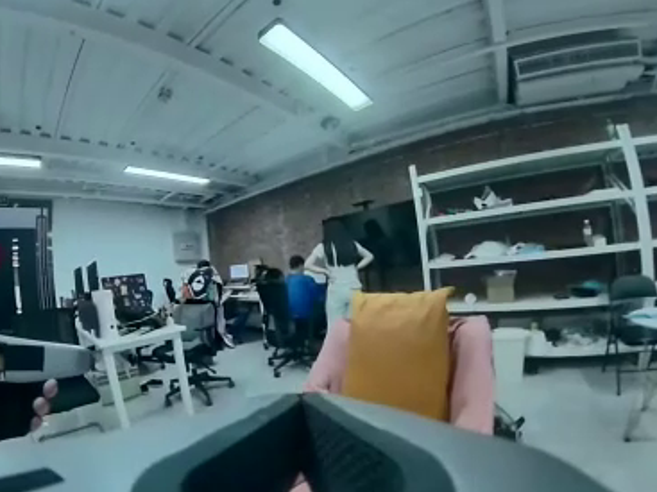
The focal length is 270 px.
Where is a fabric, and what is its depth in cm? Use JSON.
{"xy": [305, 294], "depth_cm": 280.7}
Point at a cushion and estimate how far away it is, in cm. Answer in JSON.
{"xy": [400, 331], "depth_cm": 84.5}
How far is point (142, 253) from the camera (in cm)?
468.8
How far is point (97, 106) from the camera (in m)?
2.054
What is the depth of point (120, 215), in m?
4.390
